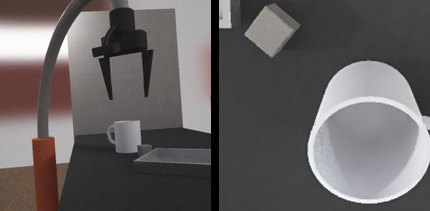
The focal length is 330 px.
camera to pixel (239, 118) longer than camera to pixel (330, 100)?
yep
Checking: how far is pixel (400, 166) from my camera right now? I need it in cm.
roughly 23.1 centimeters
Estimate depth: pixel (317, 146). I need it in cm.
roughly 22.0 centimeters
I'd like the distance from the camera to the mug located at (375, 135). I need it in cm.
roughly 28.2 centimeters
